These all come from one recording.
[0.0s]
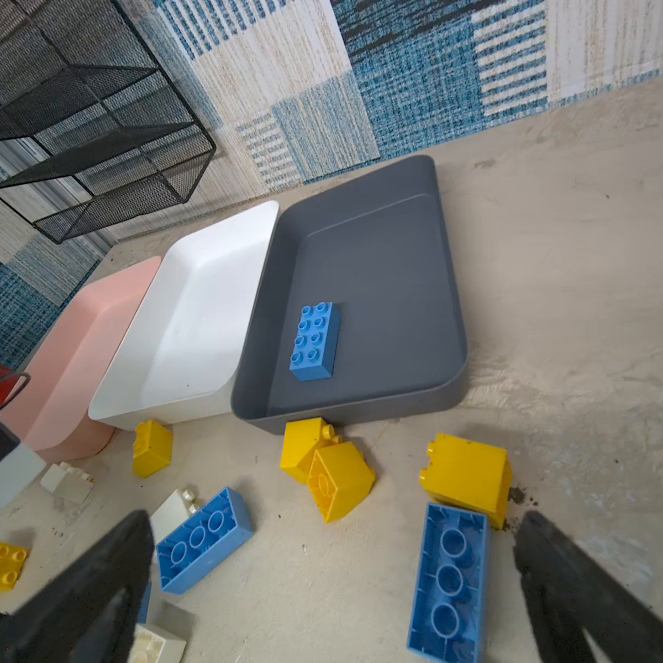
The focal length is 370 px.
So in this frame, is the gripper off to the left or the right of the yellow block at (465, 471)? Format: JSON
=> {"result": "left"}
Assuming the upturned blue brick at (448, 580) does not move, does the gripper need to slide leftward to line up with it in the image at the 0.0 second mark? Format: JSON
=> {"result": false}
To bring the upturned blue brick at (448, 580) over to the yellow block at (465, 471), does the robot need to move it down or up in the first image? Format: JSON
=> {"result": "up"}
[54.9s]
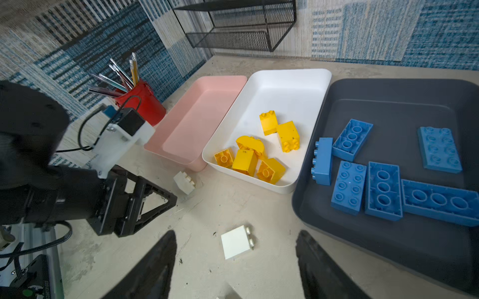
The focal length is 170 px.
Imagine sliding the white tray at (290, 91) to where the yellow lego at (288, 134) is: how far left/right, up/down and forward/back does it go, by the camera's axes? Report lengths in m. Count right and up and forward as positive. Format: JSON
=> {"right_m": -0.04, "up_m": -0.11, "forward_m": -0.11}
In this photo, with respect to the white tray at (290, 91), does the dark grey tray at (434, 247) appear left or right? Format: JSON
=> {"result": "right"}
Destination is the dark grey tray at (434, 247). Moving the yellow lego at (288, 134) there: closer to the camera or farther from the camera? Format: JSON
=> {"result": "closer"}
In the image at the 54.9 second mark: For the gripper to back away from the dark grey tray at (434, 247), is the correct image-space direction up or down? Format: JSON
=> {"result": "up"}
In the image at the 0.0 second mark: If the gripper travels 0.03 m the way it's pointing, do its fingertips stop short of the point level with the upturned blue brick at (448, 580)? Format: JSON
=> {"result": true}
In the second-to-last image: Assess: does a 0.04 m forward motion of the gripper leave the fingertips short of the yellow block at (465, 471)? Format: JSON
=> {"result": true}
